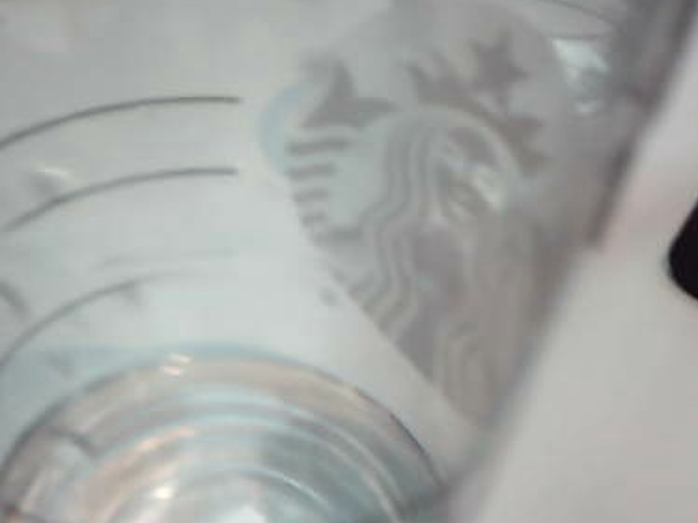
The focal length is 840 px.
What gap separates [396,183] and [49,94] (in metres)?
0.127

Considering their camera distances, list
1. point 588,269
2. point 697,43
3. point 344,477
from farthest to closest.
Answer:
point 697,43
point 588,269
point 344,477

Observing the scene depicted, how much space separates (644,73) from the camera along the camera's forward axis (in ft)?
1.140

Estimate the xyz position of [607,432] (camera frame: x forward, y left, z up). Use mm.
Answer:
(198, -59, -39)

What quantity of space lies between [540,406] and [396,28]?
0.207m

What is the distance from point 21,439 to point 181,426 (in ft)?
0.113

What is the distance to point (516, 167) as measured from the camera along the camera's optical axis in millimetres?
285

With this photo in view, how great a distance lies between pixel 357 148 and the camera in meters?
0.285

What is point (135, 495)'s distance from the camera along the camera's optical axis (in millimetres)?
170

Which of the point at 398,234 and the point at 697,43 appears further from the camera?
the point at 697,43

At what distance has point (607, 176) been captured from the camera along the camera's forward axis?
28.5cm

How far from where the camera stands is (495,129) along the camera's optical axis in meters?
0.303

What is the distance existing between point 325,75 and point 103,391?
173 mm

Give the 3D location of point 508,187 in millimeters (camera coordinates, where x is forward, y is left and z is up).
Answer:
(274, -50, 23)

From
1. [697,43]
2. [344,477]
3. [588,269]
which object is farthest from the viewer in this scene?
[697,43]

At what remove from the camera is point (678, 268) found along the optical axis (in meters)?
0.243

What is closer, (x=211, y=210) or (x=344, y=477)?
(x=344, y=477)

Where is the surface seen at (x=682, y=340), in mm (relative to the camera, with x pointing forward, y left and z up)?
(225, -85, -20)

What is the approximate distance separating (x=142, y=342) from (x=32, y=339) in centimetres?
2.7

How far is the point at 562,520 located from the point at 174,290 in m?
0.109

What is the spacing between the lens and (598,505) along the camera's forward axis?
0.182 meters

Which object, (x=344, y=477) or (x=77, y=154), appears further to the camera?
(x=77, y=154)

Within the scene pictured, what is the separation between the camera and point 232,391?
19.5cm
